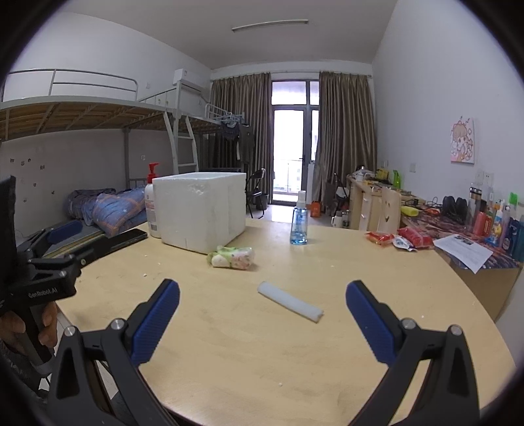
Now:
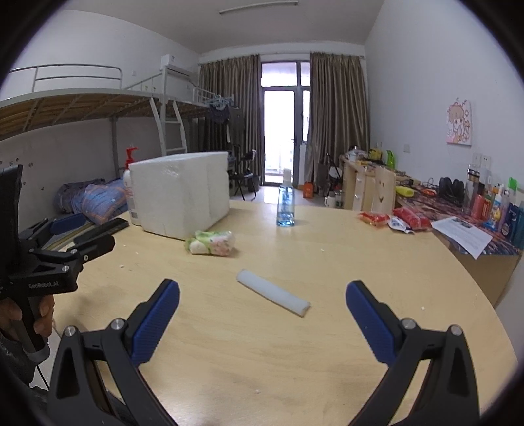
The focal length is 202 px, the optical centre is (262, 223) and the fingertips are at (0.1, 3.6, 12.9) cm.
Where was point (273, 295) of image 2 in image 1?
[290, 304]
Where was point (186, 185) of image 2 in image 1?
[210, 203]
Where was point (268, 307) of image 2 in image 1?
[286, 314]
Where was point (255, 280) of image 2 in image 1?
[274, 291]
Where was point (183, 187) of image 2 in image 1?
[207, 205]
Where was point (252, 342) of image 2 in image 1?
[273, 344]
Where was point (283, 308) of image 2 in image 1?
[299, 315]
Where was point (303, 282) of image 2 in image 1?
[316, 293]
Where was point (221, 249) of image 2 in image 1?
[242, 263]
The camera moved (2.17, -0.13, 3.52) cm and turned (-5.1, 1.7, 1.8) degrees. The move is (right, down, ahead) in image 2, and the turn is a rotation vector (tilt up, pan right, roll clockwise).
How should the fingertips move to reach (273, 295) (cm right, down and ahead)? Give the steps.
Match in image 1: (290, 304)
Lens distortion: too large to triangulate
Depth ≈ 23.8 cm
Right of the camera ≈ 1.4 cm
Down from the camera ≈ 8.9 cm
From the fingertips = (right, down, depth) - fingertips = (1.4, 8.9, 23.8) - (0.1, 3.6, 12.9) = (1.3, 5.3, 10.9) cm
If I closed now, would that point be between the fingertips? no
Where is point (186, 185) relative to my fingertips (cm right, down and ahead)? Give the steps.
Match in image 1: (210, 203)
Lens distortion: too large to triangulate
Depth ≈ 33.6 cm
Right of the camera ≈ -13.5 cm
Down from the camera ≈ -6.6 cm
From the fingertips = (right, down, depth) - fingertips = (-13.5, -6.6, 33.6) - (0.1, 3.6, 12.9) = (-13.6, -10.2, 20.7) cm
If I closed now, would that point be between the fingertips? no
